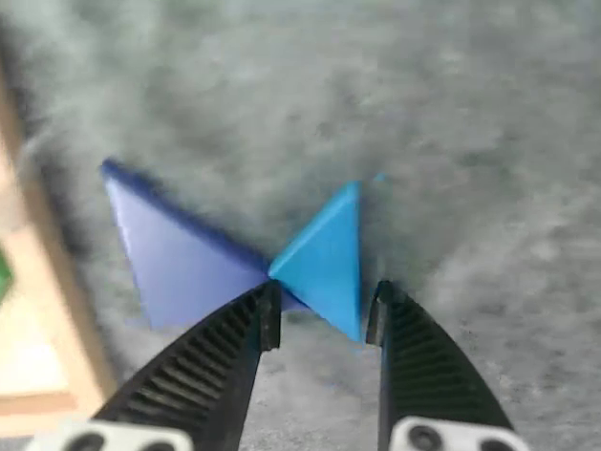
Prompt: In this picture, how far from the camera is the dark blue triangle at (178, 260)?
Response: 119 millimetres

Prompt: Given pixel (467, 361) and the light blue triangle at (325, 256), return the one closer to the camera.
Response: pixel (467, 361)

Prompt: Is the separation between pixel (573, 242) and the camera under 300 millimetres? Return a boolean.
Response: true

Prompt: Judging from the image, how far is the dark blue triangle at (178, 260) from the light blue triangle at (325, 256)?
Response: 40 millimetres

